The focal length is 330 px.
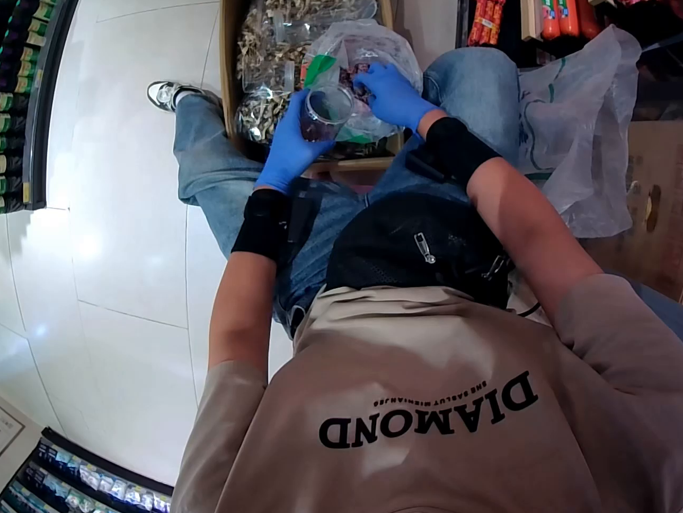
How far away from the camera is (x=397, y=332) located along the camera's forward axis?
0.340 meters

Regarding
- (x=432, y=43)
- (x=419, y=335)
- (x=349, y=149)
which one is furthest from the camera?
(x=432, y=43)

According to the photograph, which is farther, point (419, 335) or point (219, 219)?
point (219, 219)

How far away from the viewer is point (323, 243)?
487 millimetres

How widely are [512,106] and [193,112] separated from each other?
0.729 m

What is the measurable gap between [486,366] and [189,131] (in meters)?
0.765

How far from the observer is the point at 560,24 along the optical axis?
481mm

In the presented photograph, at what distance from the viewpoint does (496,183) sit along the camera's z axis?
1.206 feet

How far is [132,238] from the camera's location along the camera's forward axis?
1.053 metres

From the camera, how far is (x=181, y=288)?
1090mm

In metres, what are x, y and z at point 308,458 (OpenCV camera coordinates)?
(-0.027, 0.164, 0.227)

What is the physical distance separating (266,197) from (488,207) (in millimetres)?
311

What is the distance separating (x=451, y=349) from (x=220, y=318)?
279mm

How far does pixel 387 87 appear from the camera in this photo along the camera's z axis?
47.2 cm

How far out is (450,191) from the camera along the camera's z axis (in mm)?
454

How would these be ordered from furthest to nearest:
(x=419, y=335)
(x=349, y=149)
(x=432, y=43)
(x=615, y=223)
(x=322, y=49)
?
1. (x=432, y=43)
2. (x=349, y=149)
3. (x=322, y=49)
4. (x=615, y=223)
5. (x=419, y=335)

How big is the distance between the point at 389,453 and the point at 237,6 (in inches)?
35.52

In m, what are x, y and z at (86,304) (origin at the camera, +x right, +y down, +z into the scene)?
(-1.123, 0.217, 1.102)

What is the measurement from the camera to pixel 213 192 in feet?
1.797

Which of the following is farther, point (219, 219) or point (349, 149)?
point (349, 149)

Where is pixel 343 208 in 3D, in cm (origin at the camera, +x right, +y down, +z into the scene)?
(0.3, -7.4, 50.3)

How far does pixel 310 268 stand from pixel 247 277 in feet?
0.337
